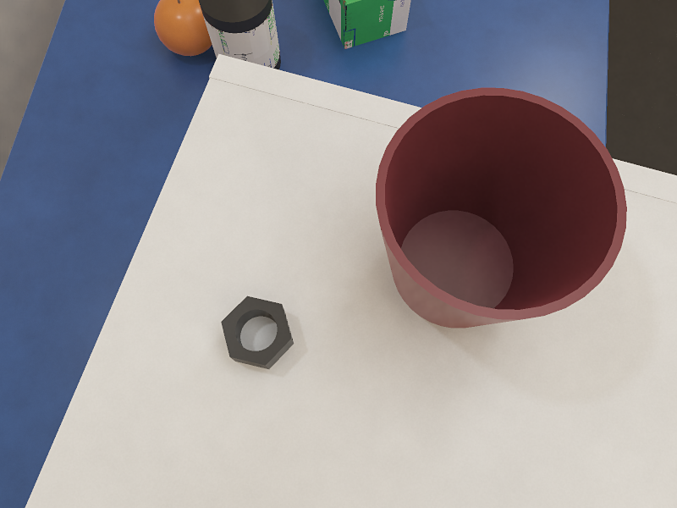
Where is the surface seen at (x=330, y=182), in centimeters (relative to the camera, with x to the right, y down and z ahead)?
(-0.4, -3.3, 27.5)

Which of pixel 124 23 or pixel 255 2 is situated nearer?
pixel 255 2

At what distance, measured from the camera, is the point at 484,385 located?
0.247 m

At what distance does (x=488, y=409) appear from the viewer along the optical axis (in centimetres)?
24.4

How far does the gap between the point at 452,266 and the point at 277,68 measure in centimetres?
41.4

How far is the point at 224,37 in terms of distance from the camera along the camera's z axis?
1.750 feet

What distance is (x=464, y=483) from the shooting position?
0.235 m

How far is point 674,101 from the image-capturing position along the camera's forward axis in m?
1.418

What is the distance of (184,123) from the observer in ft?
1.953

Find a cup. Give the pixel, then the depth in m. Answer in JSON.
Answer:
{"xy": [498, 208], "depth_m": 0.254}

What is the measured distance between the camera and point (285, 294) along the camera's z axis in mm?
259

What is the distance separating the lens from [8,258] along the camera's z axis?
1.811ft

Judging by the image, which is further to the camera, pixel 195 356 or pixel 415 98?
pixel 415 98

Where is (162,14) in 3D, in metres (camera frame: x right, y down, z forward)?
(-0.170, -0.230, 0.571)

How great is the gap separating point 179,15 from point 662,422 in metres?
0.523

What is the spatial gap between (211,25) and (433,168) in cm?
37.2

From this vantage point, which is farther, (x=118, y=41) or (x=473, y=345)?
(x=118, y=41)

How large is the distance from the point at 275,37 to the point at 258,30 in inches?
1.55
